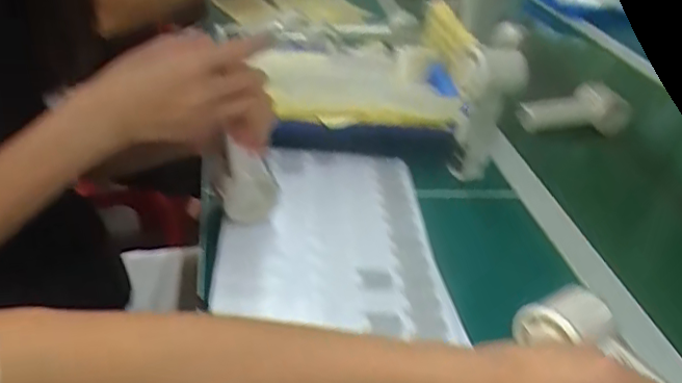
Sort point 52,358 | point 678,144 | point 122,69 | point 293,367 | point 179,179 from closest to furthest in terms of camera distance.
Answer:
point 52,358
point 293,367
point 122,69
point 179,179
point 678,144

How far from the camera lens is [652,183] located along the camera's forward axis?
3.598ft

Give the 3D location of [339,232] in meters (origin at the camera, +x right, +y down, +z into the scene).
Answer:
(-0.002, 0.040, 0.602)

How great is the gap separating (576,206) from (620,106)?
0.28m

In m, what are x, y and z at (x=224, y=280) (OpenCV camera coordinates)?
(-0.101, 0.077, 0.531)

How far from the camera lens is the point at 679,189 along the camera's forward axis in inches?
43.20

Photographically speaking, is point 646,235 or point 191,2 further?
point 646,235

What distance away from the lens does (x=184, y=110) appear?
0.45 metres

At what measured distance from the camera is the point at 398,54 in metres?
0.90

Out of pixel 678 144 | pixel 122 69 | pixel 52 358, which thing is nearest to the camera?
pixel 52 358

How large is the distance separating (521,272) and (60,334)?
0.58 m

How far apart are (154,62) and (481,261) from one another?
45.4 cm

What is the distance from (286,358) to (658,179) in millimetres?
1000

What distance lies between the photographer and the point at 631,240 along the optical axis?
1.15 m

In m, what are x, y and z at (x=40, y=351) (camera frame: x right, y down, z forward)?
(-0.126, 0.067, 0.258)

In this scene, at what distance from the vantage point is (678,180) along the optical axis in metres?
1.09

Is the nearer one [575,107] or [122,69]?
[122,69]

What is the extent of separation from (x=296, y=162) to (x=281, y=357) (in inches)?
16.41

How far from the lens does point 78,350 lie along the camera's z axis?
10.31 inches

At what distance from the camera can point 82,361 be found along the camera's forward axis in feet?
0.86

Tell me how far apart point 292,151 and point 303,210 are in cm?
10.6

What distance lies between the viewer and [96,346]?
0.26 m

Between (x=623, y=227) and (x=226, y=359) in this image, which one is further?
(x=623, y=227)
